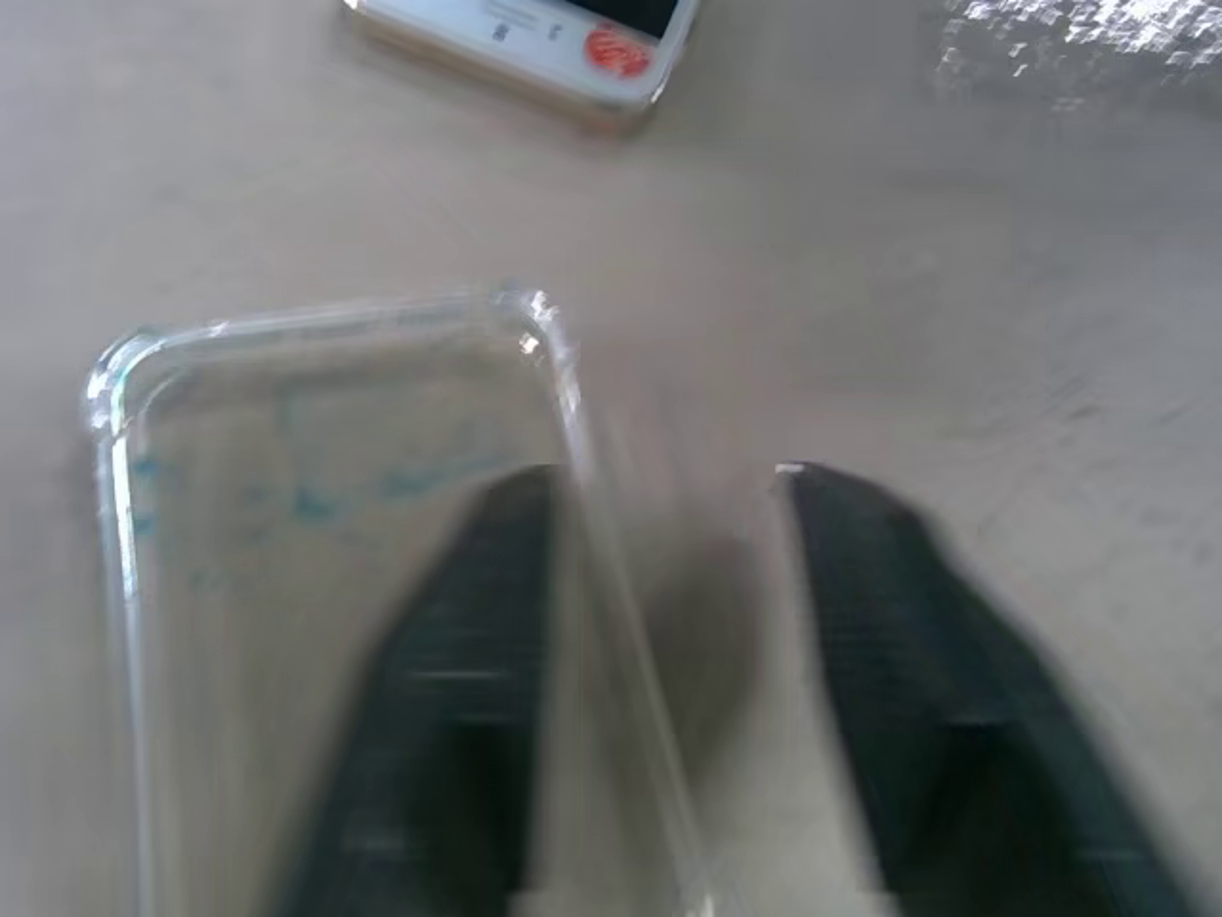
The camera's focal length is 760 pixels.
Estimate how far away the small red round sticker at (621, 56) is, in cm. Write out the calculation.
Real size ≈ 1.1 cm
Endpoints: (587, 37), (647, 70)
Apparent size = sqrt((647 - 587)^2 + (70 - 37)^2) = 68 px
Depth = focal length * real size / apparent size = 760 * 1.1 / 68 = 12.3 cm
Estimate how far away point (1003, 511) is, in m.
0.113
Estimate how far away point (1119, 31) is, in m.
0.153
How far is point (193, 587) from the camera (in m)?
0.096
